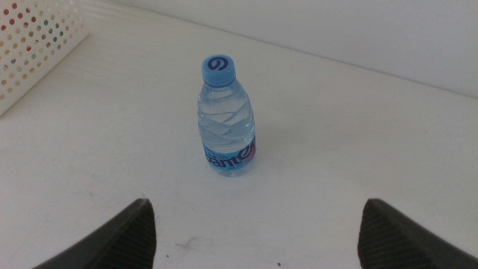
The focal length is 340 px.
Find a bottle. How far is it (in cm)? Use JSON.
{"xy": [225, 108], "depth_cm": 33.5}
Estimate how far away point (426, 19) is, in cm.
44.5
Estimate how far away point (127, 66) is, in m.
0.570
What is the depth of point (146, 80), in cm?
54.8
